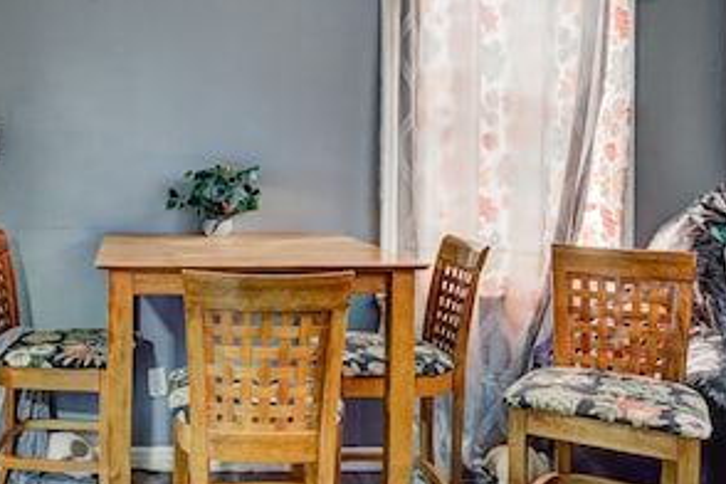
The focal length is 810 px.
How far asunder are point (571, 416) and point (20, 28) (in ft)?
7.76

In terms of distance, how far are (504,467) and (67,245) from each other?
1.89 m

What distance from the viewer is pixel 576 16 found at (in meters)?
3.32

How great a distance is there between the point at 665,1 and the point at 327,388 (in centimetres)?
235

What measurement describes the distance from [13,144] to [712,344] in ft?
8.44

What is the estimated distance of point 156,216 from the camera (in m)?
3.16

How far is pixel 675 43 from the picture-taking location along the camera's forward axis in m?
3.48

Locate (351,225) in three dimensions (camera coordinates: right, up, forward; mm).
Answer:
(-59, 72, 3319)

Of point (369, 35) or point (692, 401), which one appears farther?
point (369, 35)

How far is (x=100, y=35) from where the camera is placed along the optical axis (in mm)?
3027

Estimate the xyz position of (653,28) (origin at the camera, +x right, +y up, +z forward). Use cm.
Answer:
(116, 88, 346)

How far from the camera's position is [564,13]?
10.9ft

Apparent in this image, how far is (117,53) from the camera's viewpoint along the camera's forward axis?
10.00 feet

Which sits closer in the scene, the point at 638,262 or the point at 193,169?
the point at 638,262

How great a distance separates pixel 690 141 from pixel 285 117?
1653 millimetres

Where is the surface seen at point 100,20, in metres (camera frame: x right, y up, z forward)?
(-1.05, 0.88, 3.02)

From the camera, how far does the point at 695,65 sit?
11.5ft

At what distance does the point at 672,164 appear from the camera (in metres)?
3.54

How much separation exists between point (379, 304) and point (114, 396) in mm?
1272

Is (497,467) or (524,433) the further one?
(497,467)

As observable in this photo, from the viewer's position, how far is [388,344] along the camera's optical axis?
95.3 inches
